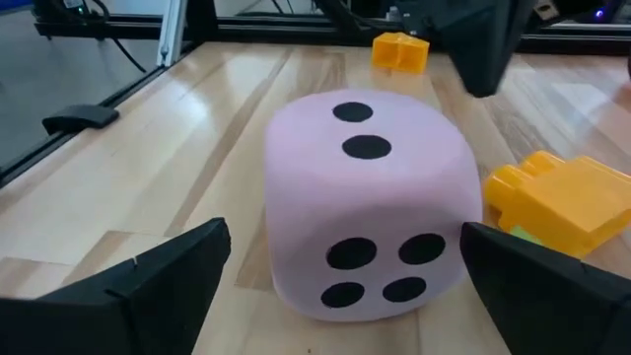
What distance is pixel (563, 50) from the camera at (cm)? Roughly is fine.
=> 43 centimetres
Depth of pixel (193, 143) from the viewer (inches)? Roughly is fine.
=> 10 inches
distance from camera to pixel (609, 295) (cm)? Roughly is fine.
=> 6 centimetres
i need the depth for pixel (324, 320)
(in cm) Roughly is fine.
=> 15 centimetres
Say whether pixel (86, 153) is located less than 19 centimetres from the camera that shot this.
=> no
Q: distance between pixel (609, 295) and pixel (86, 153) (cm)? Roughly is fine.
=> 31 centimetres
